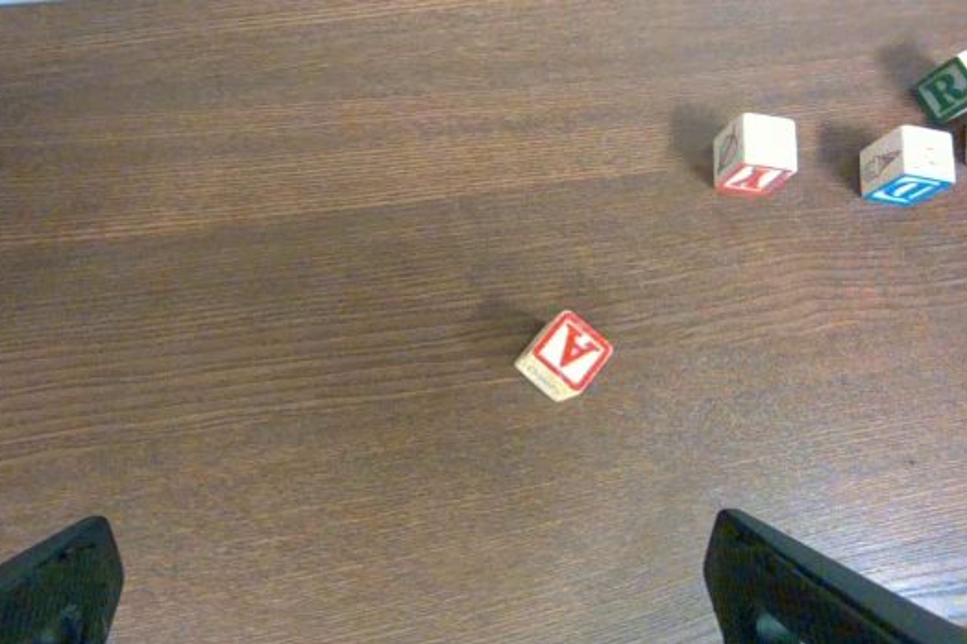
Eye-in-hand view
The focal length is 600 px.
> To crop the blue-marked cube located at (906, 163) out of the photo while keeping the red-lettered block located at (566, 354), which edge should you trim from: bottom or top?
Top
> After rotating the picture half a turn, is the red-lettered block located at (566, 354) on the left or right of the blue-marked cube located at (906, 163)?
Right
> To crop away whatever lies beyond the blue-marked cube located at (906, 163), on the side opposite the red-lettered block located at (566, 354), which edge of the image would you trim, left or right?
Right
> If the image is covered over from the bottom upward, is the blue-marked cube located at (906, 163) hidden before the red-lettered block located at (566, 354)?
No
